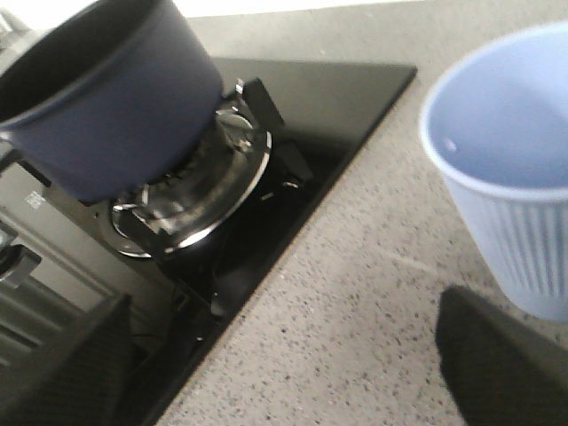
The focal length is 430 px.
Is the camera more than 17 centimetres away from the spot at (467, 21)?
yes
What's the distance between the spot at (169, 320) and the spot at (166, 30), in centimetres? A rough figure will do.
~19 centimetres
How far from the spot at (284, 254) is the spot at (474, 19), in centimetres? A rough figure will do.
~27 centimetres
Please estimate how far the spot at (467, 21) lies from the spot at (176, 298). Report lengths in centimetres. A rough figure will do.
~33 centimetres
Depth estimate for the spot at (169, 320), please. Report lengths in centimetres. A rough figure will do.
~30 centimetres
